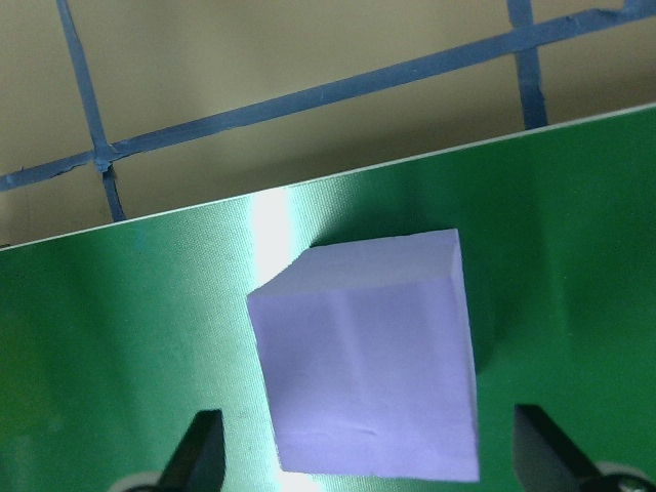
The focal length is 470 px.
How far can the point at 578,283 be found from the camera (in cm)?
16.9

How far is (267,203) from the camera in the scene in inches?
7.66

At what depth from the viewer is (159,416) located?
0.231m

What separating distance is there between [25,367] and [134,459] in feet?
0.252

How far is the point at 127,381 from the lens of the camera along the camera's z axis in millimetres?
233

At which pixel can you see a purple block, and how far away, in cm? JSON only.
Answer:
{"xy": [369, 360], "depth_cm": 13.9}

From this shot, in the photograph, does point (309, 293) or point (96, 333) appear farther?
point (96, 333)

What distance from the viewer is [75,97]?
288 millimetres

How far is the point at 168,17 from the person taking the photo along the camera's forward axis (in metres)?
0.262

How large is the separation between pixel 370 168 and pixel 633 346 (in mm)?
114

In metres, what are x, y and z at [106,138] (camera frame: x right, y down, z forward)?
(-0.137, -0.065, 0.288)

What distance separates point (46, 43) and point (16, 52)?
0.078 feet

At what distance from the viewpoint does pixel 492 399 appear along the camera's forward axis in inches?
7.25

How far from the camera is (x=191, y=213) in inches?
8.07

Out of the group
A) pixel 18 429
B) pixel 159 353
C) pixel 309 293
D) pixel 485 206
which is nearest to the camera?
pixel 309 293

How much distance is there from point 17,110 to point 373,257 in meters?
0.271

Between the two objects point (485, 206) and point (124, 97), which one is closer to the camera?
point (485, 206)

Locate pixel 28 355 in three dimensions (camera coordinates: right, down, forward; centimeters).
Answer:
(-15.9, 5.7, 24.7)
